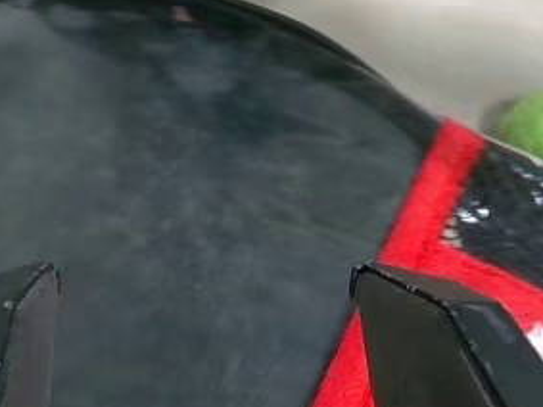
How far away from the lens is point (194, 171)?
206 millimetres

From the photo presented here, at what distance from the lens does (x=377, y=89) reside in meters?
0.24

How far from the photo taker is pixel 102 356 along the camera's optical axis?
6.06 inches

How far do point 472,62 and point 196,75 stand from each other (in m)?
0.12

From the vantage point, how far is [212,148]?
0.21 meters

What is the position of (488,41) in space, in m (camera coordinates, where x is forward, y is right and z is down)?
(0.304, 0.081, -0.061)

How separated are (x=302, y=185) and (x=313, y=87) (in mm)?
41

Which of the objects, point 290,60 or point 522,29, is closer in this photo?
point 290,60

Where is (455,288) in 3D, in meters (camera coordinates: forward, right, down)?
(0.093, 0.021, 0.010)

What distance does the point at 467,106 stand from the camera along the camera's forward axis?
270 mm

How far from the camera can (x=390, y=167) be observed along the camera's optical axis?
0.720 ft

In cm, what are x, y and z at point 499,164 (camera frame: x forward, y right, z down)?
(21.6, 6.0, -1.1)

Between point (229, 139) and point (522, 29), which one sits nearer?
point (229, 139)

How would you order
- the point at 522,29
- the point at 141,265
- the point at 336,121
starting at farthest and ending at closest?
the point at 522,29 → the point at 336,121 → the point at 141,265

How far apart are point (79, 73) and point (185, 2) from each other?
46mm

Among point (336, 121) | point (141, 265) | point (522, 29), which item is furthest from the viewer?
point (522, 29)

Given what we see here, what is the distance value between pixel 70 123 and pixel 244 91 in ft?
0.18

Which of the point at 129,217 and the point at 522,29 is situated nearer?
the point at 129,217

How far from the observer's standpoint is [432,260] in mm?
190

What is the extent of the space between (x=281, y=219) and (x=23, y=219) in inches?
2.61

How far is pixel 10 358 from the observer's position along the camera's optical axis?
6.9 cm

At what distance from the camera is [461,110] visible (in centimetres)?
26.7
